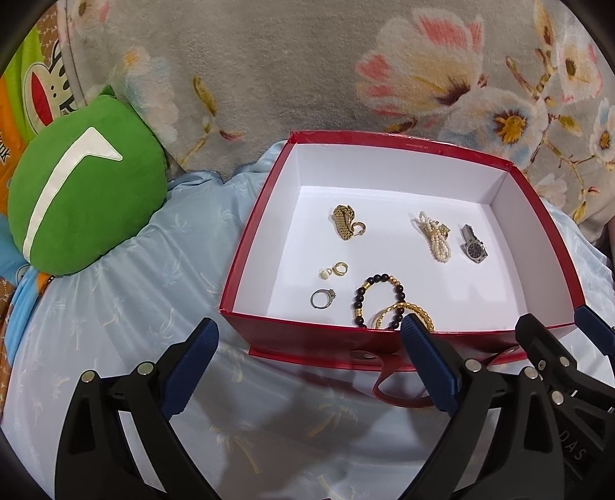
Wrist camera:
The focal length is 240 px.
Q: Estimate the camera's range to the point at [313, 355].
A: The point at [313, 355] sits about 6.7in away.
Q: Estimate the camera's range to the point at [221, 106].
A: The point at [221, 106] sits about 11.1in away.
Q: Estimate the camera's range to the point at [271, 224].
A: The point at [271, 224] sits about 8.8in away.
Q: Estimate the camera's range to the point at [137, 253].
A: The point at [137, 253] sits about 10.8in away.
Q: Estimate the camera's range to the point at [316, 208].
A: The point at [316, 208] sits about 12.1in away.
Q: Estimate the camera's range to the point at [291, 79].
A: The point at [291, 79] sits about 10.0in away.
